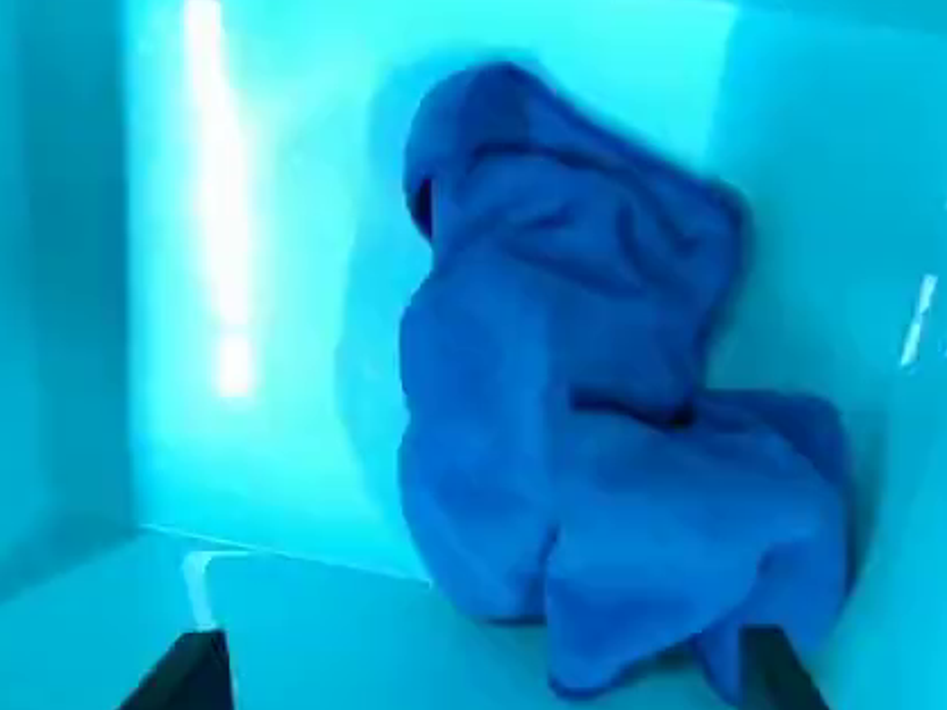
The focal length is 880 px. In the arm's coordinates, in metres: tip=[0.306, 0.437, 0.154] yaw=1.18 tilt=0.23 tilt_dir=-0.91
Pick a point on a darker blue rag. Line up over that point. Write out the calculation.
Darker blue rag: at (625, 504)
Going straight down, the gripper lands at: (543, 444)
Offset right in the image ≈ 0.021 m
Offset up in the image ≈ -0.019 m
Image right, in the arm's axes = (cos(yaw), sin(yaw)) = (cos(1.18), sin(1.18)) = (0.381, 0.925)
Image up, in the arm's axes = (-sin(yaw), cos(yaw)) = (-0.925, 0.381)
Move = offset right · image right + offset up · image up = 0.021 · (0.381, 0.925) + (-0.019) · (-0.925, 0.381) = (0.026, 0.012) m
New position = tip + move = (0.306, 0.437) + (0.026, 0.012) = (0.332, 0.449) m
Distance to move = √(0.026² + 0.012²) = 0.029 m
Lined up to begin with (within 0.02 m)? 0.029 ≥ 0.02, so no
